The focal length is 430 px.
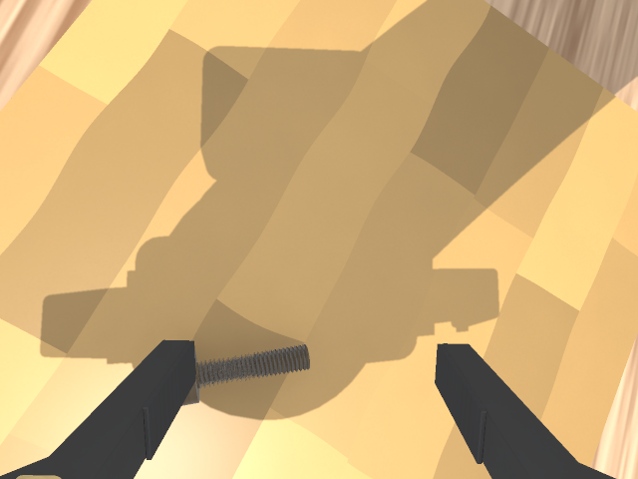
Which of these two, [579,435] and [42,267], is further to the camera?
[579,435]

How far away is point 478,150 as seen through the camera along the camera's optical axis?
164mm

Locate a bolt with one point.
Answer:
(248, 367)

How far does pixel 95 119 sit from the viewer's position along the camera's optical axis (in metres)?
0.135

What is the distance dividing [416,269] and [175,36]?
114 mm

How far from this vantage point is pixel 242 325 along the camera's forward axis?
136mm

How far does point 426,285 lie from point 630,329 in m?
0.088

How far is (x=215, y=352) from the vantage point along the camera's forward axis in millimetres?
133

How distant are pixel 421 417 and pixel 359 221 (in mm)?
70

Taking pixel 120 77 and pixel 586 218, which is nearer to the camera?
pixel 120 77

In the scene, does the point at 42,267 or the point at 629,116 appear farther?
the point at 629,116

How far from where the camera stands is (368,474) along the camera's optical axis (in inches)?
5.47

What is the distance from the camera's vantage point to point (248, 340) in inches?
5.36

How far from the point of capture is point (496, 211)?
0.532 feet

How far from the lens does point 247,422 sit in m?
0.133

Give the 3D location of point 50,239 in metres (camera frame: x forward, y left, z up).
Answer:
(0.127, 0.080, 0.000)

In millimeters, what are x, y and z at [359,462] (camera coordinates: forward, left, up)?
(139, -13, -72)
